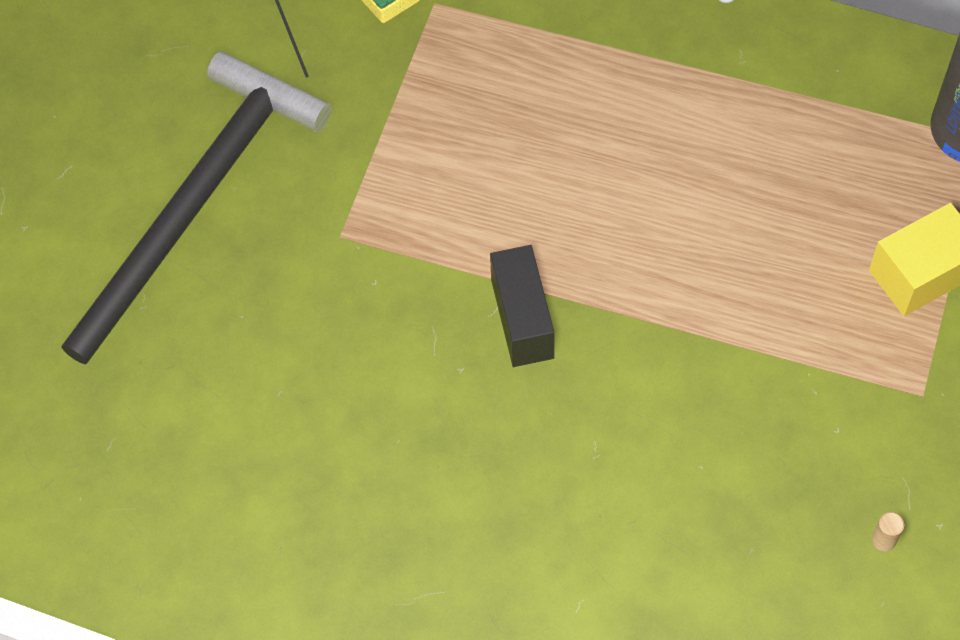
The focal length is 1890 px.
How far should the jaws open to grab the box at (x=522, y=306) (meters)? 0.04 m.
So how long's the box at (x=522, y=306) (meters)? 0.09 m.
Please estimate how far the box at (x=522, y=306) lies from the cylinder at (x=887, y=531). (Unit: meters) 0.33 m.
